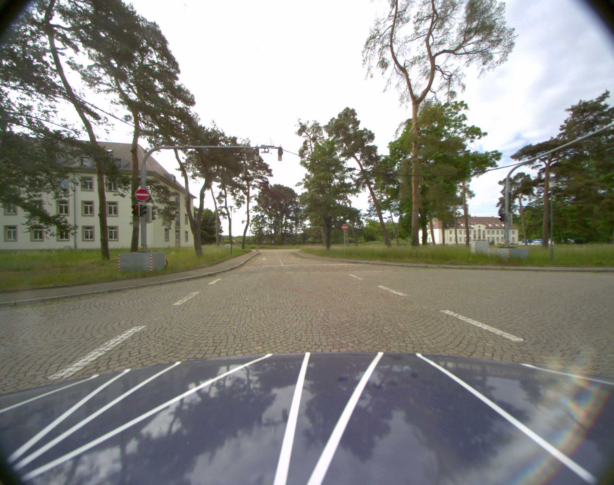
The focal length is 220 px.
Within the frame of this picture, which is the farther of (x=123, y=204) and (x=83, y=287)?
(x=123, y=204)

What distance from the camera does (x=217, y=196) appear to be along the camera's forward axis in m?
30.5

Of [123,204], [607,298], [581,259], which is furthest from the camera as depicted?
[123,204]

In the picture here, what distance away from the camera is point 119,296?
294 inches

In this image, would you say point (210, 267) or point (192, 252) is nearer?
point (210, 267)

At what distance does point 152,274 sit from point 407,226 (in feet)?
87.3

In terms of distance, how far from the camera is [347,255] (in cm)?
2101

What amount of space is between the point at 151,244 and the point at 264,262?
22548mm

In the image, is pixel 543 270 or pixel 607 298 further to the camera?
pixel 543 270

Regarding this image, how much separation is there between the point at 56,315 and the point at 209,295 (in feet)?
11.2

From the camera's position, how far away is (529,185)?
24.9m

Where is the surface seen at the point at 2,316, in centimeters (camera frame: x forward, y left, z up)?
(534, 757, -177)

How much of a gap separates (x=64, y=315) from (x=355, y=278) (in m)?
9.61

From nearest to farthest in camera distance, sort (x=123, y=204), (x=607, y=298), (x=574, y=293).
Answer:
(x=607, y=298)
(x=574, y=293)
(x=123, y=204)

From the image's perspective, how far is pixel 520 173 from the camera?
199ft

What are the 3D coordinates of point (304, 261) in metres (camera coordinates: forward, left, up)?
(19.81, 0.36, -1.52)

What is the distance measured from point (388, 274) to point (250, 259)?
14507 mm

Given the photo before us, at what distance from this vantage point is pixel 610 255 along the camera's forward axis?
44.4 feet

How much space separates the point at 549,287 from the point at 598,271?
8.40 metres

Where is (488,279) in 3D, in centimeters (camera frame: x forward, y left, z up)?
(987, -826, -158)

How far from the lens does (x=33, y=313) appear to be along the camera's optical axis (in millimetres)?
5472

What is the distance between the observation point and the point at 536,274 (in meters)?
11.8

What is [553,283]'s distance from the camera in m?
8.80
